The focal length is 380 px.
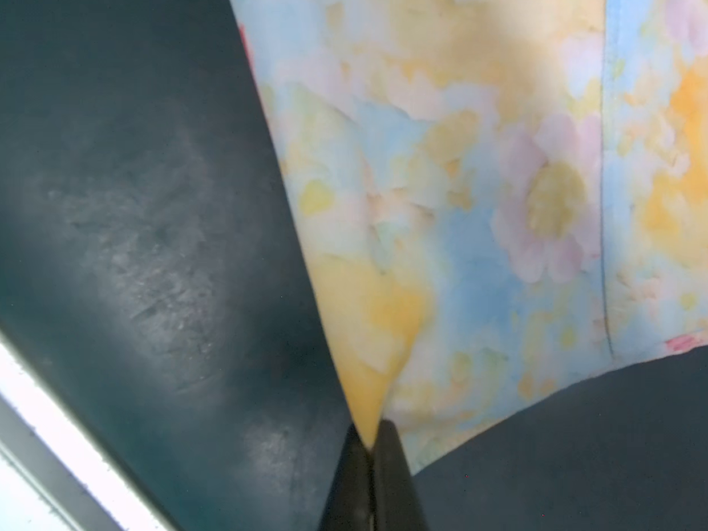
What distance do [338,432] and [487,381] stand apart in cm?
5.6

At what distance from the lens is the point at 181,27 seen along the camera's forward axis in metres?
0.11

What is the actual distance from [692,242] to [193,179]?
186 mm

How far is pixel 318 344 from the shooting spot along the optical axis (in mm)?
132

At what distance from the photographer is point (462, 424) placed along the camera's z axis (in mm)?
143

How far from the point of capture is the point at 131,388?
12.3 cm

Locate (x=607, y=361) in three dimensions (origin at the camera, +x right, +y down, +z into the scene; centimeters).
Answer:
(9.8, 3.4, 15.1)

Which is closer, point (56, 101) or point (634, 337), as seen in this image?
point (56, 101)

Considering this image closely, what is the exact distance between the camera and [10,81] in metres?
0.10

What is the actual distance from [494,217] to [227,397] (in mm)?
106

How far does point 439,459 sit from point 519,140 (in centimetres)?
11.1

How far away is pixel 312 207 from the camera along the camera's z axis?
0.11 meters

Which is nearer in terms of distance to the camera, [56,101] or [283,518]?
[56,101]

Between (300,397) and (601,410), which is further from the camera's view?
(601,410)

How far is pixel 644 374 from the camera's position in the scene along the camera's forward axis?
6.28 inches

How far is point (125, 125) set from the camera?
4.38 inches

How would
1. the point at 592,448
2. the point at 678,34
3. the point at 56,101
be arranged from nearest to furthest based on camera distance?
the point at 56,101 → the point at 678,34 → the point at 592,448

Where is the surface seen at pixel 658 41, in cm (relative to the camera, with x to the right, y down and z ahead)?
(11.1, -7.7, 13.4)

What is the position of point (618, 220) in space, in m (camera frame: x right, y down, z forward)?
(0.099, -0.016, 0.141)

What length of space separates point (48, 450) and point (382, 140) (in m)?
0.14

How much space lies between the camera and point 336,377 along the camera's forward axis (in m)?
0.14

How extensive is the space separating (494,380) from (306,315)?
0.07 metres

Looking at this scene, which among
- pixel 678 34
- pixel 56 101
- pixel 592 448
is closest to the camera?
pixel 56 101
